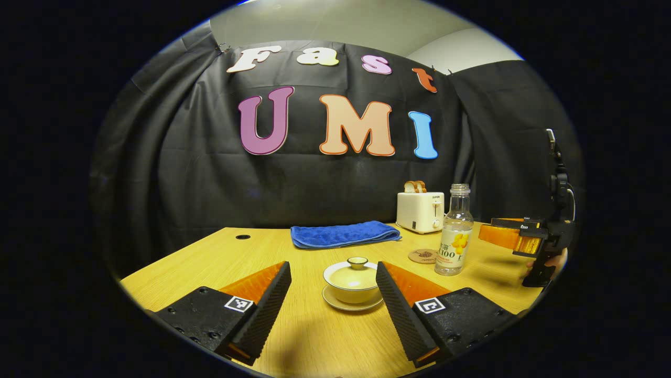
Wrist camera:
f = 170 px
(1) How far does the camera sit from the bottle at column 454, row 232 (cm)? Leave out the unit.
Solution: 21.7
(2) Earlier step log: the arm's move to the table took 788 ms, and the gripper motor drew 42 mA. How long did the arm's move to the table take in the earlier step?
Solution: The move took 788 ms.
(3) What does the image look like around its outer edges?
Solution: The edges are black because the fisheye view fills only a rounded area in the middle.
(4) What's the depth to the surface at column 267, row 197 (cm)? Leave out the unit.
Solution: 62.6
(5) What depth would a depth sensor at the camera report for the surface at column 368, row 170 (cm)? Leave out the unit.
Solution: 66.9
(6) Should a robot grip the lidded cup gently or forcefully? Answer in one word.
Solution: Gently
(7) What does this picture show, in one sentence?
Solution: A gripper's two jaws are held over a wooden table with a lidded cup on a saucer, a blue towel, a toaster and a clear bottle, in front of a black curtain with colourful letters.
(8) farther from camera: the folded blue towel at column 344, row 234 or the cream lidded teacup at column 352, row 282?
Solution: folded blue towel
